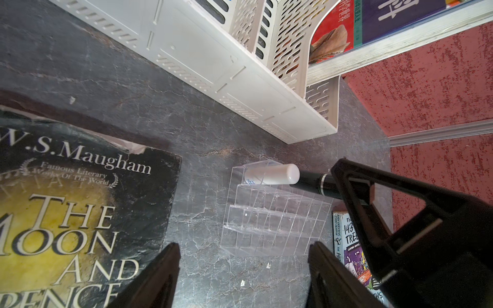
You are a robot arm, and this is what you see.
For a viewer looking at a mirror reflection of this photo, which item sits on the right-hand side, the black book at (67, 203) or the white lipstick at (272, 174)?
The black book.
Suppose something hits the black lipstick at (311, 183) on the side opposite the black book at (67, 203). Does the black lipstick at (311, 183) move left or right in the image?
Left.
To extend this photo's scene beyond the black lipstick at (311, 183), continuing away from the gripper, should I add canvas on the left or right edge?
Right.
